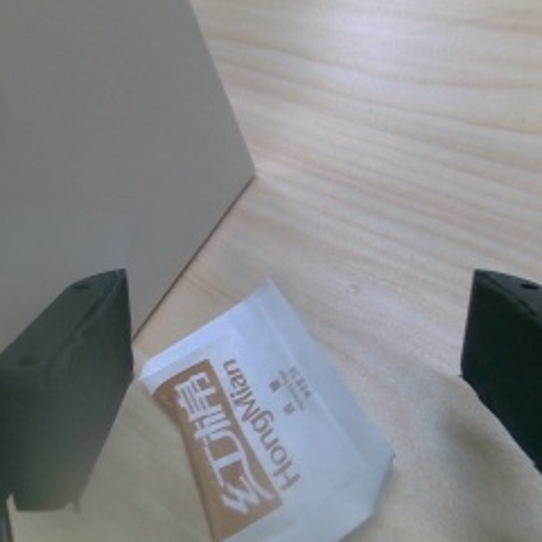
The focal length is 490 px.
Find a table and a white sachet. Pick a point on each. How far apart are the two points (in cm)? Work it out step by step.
Table: at (502, 136), depth ≈ 16.3 cm
White sachet: at (267, 436), depth ≈ 13.3 cm
Offset across the image ≈ 12.0 cm
Depth offset = 16.3 − 13.3 = 3.0 cm
Total distance = √(offset across the image² + depth offset²) = √(12.0² + 3.0²) = 12.4 cm
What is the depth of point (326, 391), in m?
0.135
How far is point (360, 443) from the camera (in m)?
0.125
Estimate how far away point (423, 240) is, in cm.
15.1
